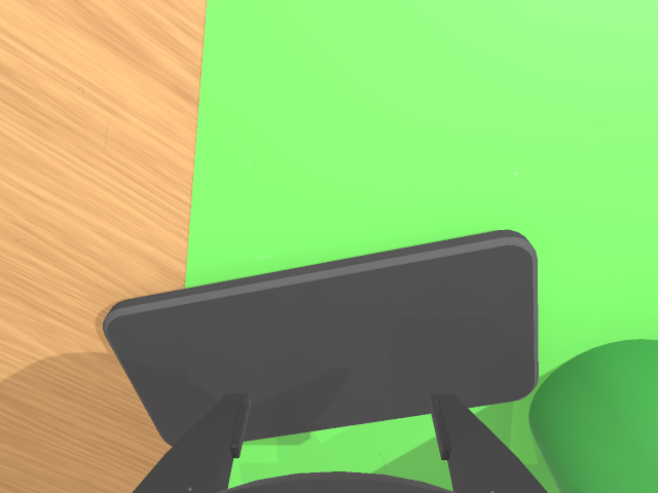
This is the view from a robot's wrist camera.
The distance separating the phone @ (339, 338) and the spot at pixel (340, 348) is roughly 4 millimetres.
The z-distance from the camera to the phone @ (339, 338) is 155 millimetres.
In this photo, of the spot at pixel (387, 389) and the spot at pixel (335, 8), the more distant one is the spot at pixel (387, 389).
Looking through the camera, the spot at pixel (434, 454) is about 194 millimetres away.
The distance of the spot at pixel (382, 432) from the spot at pixel (335, 8) is about 153 millimetres.
